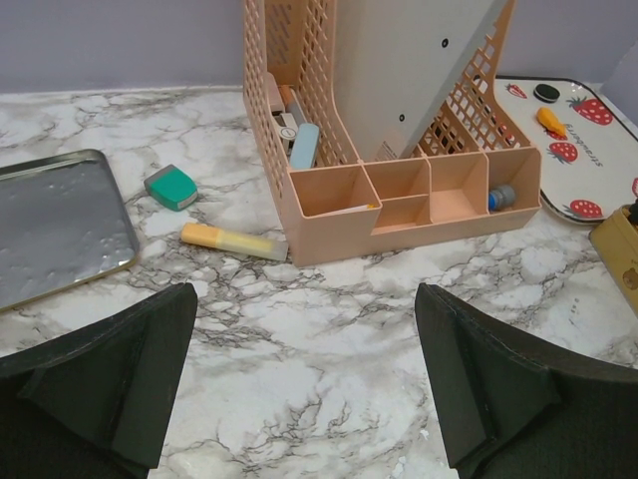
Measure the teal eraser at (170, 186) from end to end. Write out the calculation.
True span ~ 5.7 cm
Endpoints: (156, 172), (189, 205)
Span in pixels = sqrt((189 - 156)**2 + (205 - 172)**2) = 47 px
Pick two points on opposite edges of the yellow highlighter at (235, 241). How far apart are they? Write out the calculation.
True span ~ 11.8 cm
Endpoints: (181, 231), (287, 252)
Span in pixels = sqrt((287 - 181)**2 + (252 - 231)**2) = 108 px
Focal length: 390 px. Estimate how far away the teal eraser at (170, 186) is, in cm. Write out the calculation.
Depth = focal length * true span / span in pixels = 390 * 5.7 / 47 = 47.3 cm
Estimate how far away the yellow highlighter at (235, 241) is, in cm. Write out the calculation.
Depth = focal length * true span / span in pixels = 390 * 11.8 / 108 = 42.6 cm
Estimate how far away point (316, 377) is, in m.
0.373
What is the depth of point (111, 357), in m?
0.090
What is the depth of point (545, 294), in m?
0.470
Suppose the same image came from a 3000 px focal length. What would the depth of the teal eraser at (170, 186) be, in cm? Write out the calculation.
Depth = focal length * true span / span in pixels = 3000 * 5.7 / 47 = 363.8 cm
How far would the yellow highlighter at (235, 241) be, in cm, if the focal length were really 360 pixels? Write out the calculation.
Depth = focal length * true span / span in pixels = 360 * 11.8 / 108 = 39.3 cm
